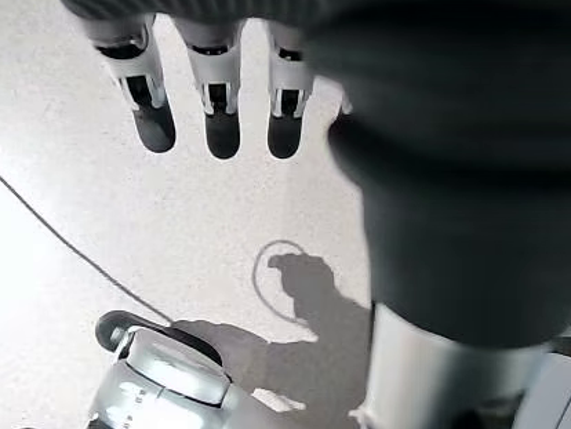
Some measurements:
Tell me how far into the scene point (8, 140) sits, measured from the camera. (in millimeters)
Roughly 539 millimeters from the viewpoint.
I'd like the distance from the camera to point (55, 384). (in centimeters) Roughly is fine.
About 51 centimeters.
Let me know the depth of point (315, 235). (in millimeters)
I'd say 785 millimeters.
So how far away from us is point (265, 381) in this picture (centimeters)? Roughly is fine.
Maybe 71 centimeters.
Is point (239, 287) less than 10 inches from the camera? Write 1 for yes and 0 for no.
0
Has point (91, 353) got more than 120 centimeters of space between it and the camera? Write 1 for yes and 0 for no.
0
